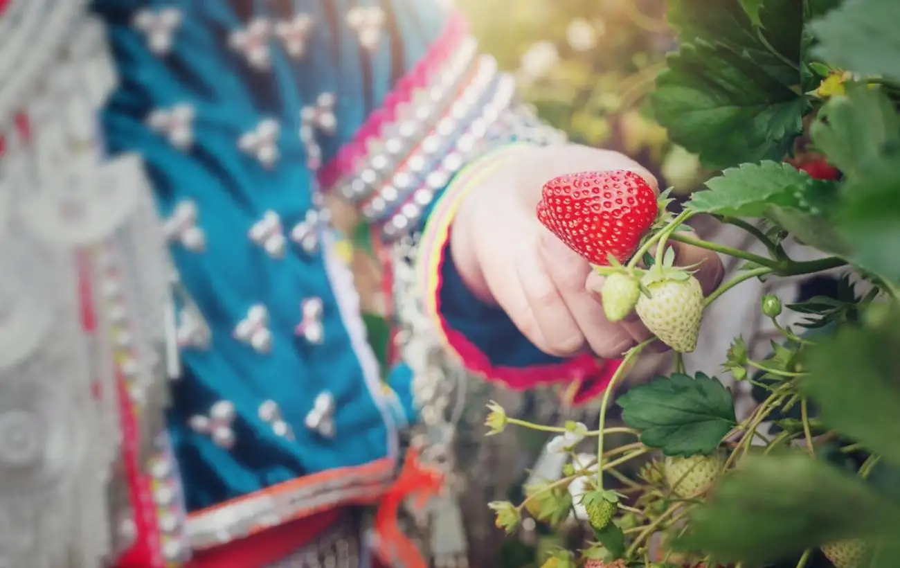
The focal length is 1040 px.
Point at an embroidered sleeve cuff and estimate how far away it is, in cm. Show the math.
Position in the image: (485, 321)
Edge pixels: (431, 213), (575, 402)
Size in pixels = √((575 - 431)² + (402 - 213)²) = 238 px
Real size ≈ 11.7 cm
Depth = focal length · real size / size in pixels = 1040 · 11.7 / 238 = 51.1 cm
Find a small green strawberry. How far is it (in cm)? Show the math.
Position in the image: (671, 305)
Edge pixels: (667, 251), (683, 352)
Size in pixels = √((683 - 667)² + (352 - 251)²) = 102 px
Real size ≈ 3.5 cm
Depth = focal length · real size / size in pixels = 1040 · 3.5 / 102 = 35.7 cm
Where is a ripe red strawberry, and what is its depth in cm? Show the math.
Position in the image: (599, 213)
Edge pixels: (537, 208), (655, 217)
Size in pixels = √((655 - 537)² + (217 - 208)²) = 118 px
Real size ≈ 4.3 cm
Depth = focal length · real size / size in pixels = 1040 · 4.3 / 118 = 37.9 cm
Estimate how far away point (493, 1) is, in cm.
51.0
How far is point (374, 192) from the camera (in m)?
0.551
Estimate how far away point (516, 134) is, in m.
0.506
